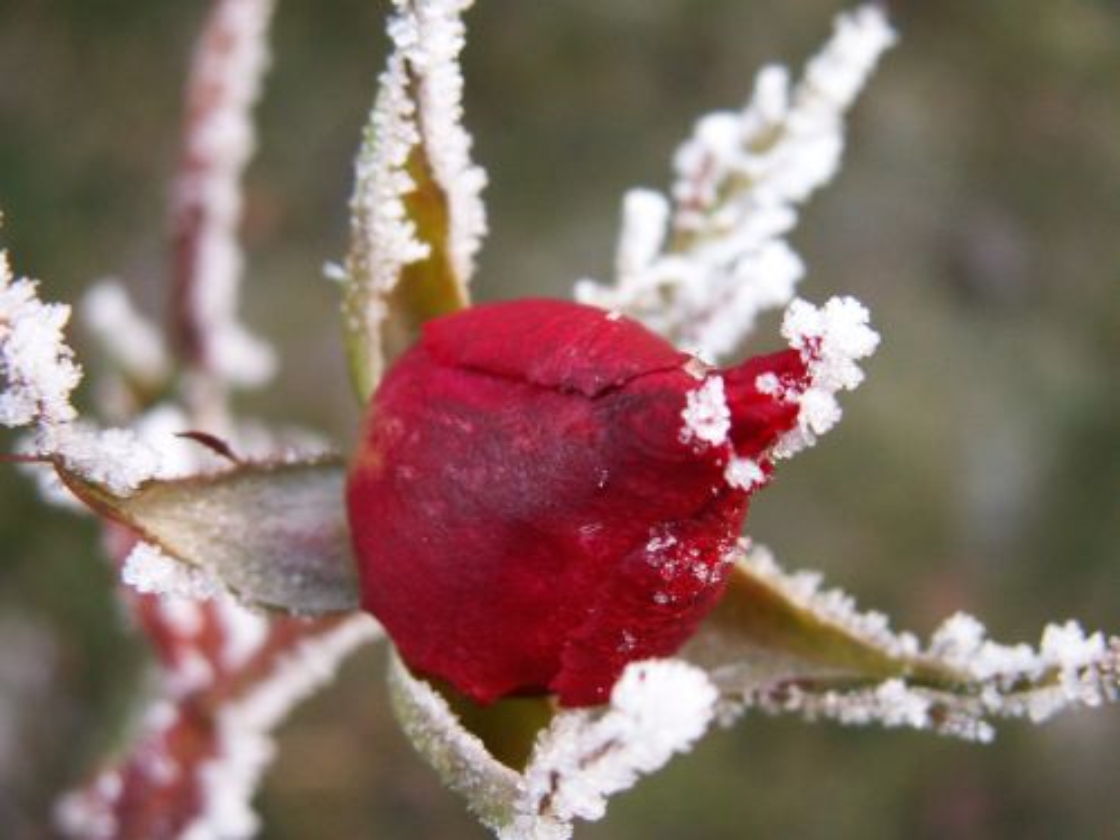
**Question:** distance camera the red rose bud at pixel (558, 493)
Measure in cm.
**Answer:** Around 9.2cm

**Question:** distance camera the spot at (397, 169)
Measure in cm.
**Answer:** Around 10.7cm

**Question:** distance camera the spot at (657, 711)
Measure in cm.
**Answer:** Around 8.6cm

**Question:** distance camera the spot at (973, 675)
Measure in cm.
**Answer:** Around 10.6cm

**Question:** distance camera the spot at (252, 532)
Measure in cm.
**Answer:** Around 10.8cm

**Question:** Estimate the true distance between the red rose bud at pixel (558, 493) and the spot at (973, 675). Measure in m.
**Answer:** Around 0.030m

